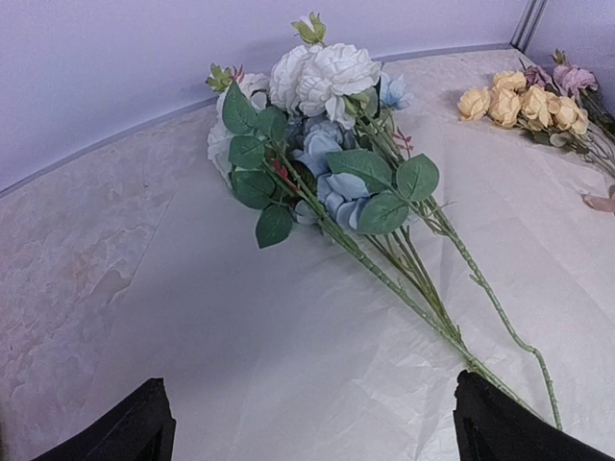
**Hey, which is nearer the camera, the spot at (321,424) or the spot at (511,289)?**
spot at (321,424)

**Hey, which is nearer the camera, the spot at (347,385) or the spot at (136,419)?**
spot at (136,419)

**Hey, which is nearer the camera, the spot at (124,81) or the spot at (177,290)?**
spot at (177,290)

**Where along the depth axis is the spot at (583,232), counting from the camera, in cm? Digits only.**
31.3

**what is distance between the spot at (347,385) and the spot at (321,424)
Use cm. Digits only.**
3.5

